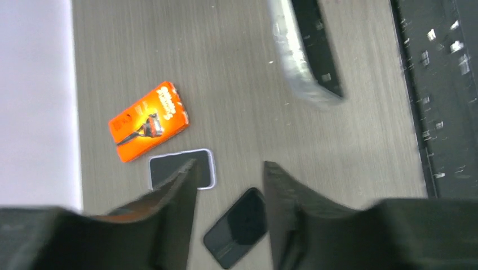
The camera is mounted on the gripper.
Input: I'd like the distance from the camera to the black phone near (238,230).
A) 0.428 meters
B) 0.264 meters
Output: A) 0.428 meters
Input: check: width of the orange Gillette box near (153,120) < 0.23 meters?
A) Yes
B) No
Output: A) Yes
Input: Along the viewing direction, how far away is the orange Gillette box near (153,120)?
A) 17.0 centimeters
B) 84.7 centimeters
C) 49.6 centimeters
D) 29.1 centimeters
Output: C) 49.6 centimeters
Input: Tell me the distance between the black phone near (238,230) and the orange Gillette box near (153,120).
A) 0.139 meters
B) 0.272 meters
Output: B) 0.272 meters
